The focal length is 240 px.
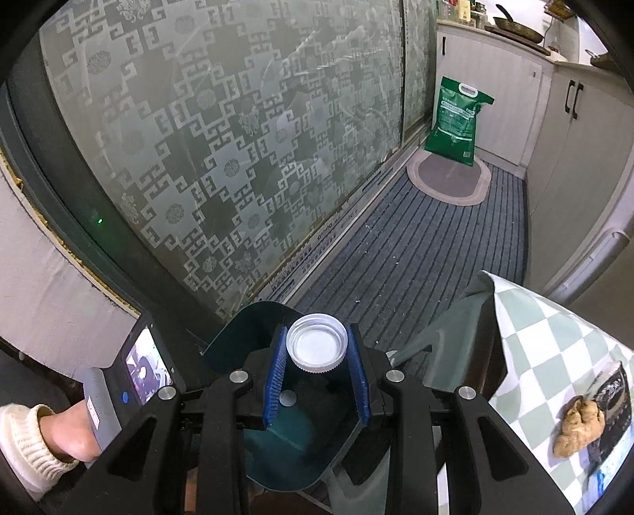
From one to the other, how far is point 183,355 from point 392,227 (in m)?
0.75

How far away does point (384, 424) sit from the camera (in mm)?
64

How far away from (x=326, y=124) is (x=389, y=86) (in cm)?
34.5

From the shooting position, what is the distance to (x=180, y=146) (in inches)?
9.60

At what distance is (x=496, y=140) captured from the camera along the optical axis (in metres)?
0.85

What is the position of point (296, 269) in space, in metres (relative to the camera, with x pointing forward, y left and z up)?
(0.608, 0.048, -0.005)

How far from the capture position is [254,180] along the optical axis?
0.38 meters

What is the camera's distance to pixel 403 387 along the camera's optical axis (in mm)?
69

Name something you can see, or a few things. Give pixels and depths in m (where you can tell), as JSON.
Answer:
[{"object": "green checked tablecloth", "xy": [543, 336]}, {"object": "screen", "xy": [135, 368]}, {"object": "white plastic bottle cap", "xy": [317, 347], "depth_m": 0.122}, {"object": "brown crumpled wad", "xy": [578, 423]}, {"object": "dark wrapper", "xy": [612, 396]}]

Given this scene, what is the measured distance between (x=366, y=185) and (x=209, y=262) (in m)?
0.55

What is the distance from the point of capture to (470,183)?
0.88m

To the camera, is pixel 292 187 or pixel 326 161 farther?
pixel 326 161

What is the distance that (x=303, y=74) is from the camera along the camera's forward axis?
1.078 ft

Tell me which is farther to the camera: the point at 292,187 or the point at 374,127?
the point at 374,127

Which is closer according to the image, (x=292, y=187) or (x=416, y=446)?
(x=416, y=446)

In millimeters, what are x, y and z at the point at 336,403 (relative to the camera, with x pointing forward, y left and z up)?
(480, -45, -301)

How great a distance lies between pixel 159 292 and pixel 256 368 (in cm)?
29.8

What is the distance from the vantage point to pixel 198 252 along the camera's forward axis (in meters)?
0.35
